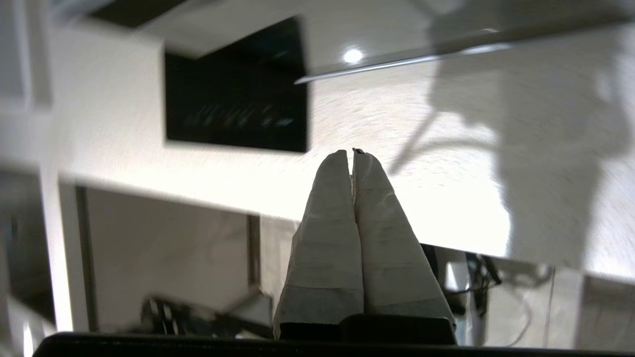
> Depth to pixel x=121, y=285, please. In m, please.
1.13m.
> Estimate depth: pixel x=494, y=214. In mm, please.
333mm.
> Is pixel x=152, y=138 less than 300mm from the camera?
No.
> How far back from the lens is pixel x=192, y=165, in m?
0.56m.
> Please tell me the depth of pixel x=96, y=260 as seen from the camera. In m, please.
1.04m.
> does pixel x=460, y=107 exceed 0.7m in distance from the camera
No.
